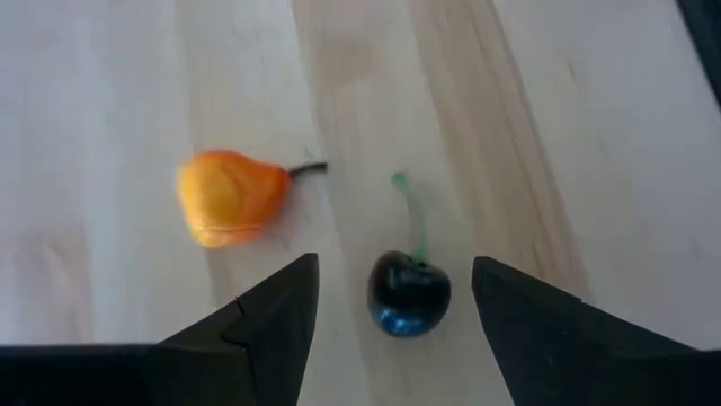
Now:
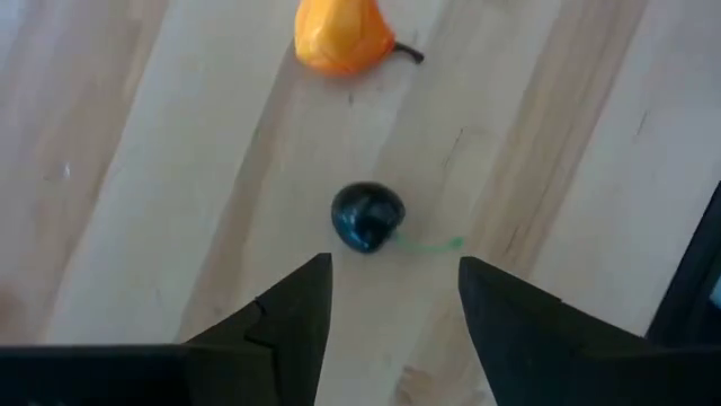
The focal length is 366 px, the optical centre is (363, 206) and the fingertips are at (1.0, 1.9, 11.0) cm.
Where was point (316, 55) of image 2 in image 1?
[215, 237]
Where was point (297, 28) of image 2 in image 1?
[191, 228]
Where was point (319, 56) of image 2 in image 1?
[218, 236]
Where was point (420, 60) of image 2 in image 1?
[325, 167]
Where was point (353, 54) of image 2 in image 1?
[245, 213]
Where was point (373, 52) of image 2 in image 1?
[266, 196]
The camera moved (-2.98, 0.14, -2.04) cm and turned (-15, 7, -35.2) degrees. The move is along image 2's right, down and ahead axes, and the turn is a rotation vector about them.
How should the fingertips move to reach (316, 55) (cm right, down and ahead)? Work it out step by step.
Same point in image 1: (215, 237)
Lens distortion: small
Without the rotation = (215, 237) rotated by (15, -7, 35.2) degrees = (195, 29)
Parallax in x = 195 - 316 = -121 px
Pixels from centre = 195 - 363 = -168 px
Depth = (focal length × move right - pixels from centre × move ahead) / parallax = (366 × (-2.98) - (-168) × (-2.04)) / (-121) = (-1090.68 - 342.72) / (-121) = -1433.4 / (-121) = 11.8 cm
Right of the camera = (x - centre x) × depth / focal length = (316 - 363) × 11.8 / 366 = -1.5 cm
Down from the camera = (y - centre y) × depth / focal length = (55 - 206) × 11.8 / 366 = -4.9 cm
Offset = (right, down, depth) - fingertips = (-1.5, -4.9, 11.8) - (1.0, 1.9, 11.0) = (-2.5, -6.8, 0.8) cm
Between the fingers? no
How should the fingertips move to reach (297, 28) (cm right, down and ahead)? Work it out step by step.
Same point in image 1: (191, 228)
Lens distortion: small
Without the rotation = (191, 228) rotated by (15, -7, 35.2) degrees = (176, 2)
Parallax in x = 176 - 297 = -121 px
Pixels from centre = 176 - 363 = -187 px
Depth = (focal length × move right - pixels from centre × move ahead) / parallax = (366 × (-2.98) - (-187) × (-2.04)) / (-121) = (-1090.68 - 381.48) / (-121) = -1472.16 / (-121) = 12.2 cm
Right of the camera = (x - centre x) × depth / focal length = (297 - 363) × 12.2 / 366 = -2.2 cm
Down from the camera = (y - centre y) × depth / focal length = (28 - 206) × 12.2 / 366 = -5.9 cm
Offset = (right, down, depth) - fingertips = (-2.2, -5.9, 12.2) - (1.0, 1.9, 11.0) = (-3.2, -7.8, 1.2) cm
Between the fingers? no
